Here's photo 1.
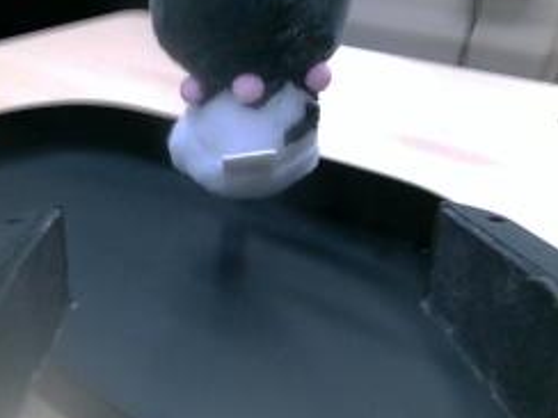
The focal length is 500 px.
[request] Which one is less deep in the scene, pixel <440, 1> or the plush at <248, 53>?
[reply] The plush at <248, 53>.
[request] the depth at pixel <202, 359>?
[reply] 17.4 cm.
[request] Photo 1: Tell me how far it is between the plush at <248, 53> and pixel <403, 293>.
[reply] 11.4 cm.
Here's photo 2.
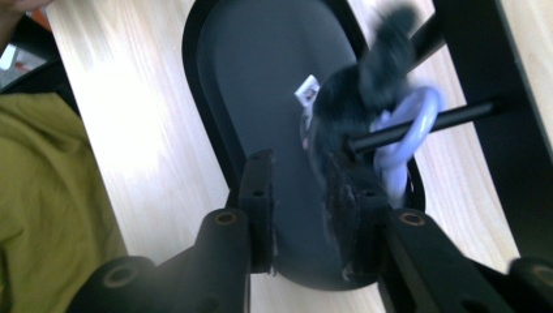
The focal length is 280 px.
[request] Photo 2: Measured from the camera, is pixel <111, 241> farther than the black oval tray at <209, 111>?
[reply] Yes.
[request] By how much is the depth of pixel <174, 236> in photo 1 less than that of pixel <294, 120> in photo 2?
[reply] 3.5 cm.
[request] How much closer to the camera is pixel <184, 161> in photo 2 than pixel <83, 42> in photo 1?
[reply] 22.2 cm.
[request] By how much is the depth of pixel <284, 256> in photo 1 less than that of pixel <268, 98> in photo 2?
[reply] 4.6 cm.
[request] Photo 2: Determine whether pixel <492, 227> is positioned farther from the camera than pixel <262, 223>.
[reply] Yes.
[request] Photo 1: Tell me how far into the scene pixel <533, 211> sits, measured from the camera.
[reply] 28.1 cm.
